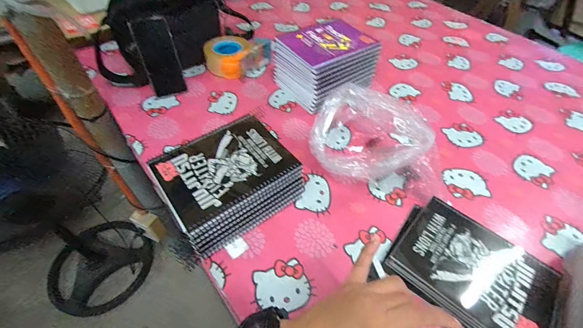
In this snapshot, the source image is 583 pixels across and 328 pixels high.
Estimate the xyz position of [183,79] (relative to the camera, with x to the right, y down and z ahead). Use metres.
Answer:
(-0.274, -0.213, 0.688)

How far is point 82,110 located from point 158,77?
0.174 m

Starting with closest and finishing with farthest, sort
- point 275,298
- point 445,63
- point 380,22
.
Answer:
point 275,298 → point 445,63 → point 380,22

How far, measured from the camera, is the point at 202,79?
28.08 inches

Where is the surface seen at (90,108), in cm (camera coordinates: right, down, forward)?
(-43.4, -12.0, 58.5)

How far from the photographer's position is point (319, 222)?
1.524ft

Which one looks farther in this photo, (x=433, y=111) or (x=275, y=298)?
(x=433, y=111)

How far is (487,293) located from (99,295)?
1.342 meters

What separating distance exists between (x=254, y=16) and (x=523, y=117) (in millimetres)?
855

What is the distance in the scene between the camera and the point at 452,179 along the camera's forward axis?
1.755 ft

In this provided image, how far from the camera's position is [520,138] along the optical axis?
0.618 metres

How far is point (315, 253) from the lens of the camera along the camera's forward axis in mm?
433

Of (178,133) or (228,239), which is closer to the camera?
(228,239)

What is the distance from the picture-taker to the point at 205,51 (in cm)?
70.7

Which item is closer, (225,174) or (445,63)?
(225,174)

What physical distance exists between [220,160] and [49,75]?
35.5 centimetres

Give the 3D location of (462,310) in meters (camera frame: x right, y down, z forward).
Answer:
(0.230, 0.197, 0.366)

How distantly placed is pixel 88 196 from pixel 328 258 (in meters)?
0.812

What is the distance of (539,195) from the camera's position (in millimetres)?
521

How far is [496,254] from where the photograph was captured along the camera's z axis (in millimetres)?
409

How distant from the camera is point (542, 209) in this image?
50.1 cm

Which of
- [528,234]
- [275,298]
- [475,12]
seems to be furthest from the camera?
[475,12]

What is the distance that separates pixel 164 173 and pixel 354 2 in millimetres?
1012
